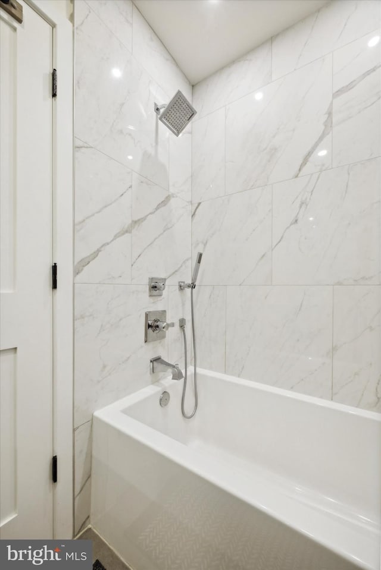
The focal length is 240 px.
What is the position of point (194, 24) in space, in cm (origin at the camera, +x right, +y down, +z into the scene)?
(2, -149, 140)

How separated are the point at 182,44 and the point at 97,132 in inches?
37.8

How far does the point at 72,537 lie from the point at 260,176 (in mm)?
2012

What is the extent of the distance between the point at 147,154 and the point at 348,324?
1.41 metres

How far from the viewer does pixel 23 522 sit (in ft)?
2.93

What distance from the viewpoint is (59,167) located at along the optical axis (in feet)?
3.21

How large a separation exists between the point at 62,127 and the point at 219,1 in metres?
1.12

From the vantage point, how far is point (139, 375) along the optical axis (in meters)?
1.35

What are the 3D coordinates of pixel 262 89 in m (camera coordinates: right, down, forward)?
(0.44, -1.20, 1.49)

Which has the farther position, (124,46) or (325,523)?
(124,46)

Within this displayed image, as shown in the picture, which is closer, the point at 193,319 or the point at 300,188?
the point at 300,188

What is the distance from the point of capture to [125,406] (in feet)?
3.94

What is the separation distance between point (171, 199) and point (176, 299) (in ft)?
2.16

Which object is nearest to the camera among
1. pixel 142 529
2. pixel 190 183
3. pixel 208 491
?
pixel 208 491

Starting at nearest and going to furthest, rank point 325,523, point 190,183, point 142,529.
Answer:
point 325,523
point 142,529
point 190,183

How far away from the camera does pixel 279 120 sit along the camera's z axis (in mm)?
1423

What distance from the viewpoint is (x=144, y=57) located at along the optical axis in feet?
4.55

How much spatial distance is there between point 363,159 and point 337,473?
1.51 m

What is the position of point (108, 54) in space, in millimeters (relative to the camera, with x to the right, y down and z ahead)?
(-393, -1110, 1176)

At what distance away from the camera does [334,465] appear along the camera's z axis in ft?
3.85

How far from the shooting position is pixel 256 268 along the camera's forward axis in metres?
1.50

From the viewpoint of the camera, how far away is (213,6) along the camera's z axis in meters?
1.30
